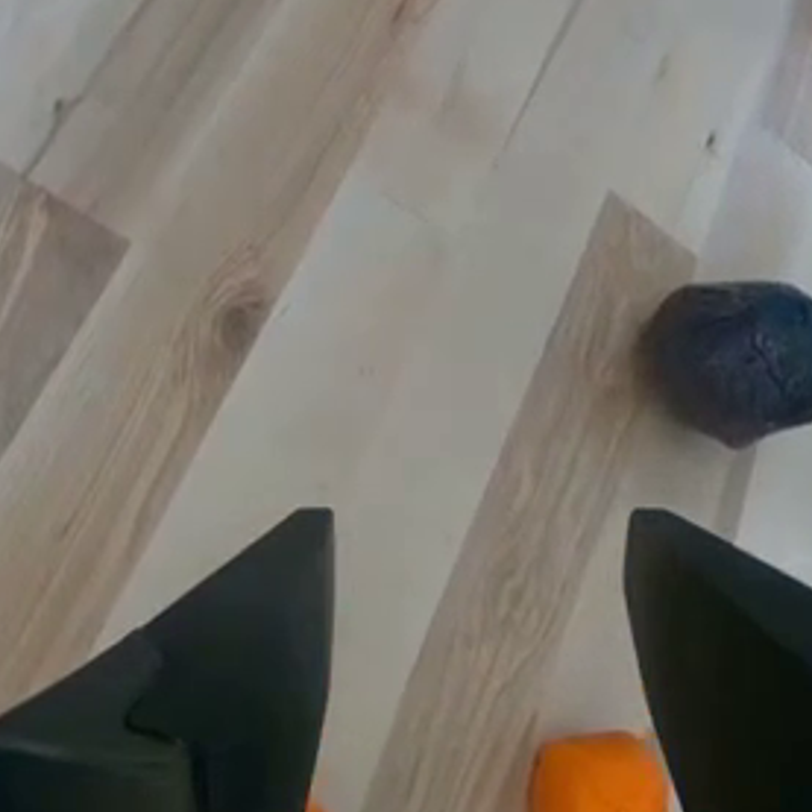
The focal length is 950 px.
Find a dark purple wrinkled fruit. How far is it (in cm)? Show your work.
Pixel: (746, 344)
Endpoints: (721, 286), (776, 431)
Apparent size = √((776 - 721)² + (431 - 286)²) = 155 px
Actual size ≈ 5.1 cm
Distance = focal length · actual size / apparent size = 950 · 5.1 / 155 = 31.3 cm
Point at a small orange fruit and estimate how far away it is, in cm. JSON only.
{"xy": [596, 784], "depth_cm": 27.4}
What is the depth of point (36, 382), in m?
0.247
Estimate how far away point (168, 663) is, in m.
0.068
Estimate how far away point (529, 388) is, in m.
0.316
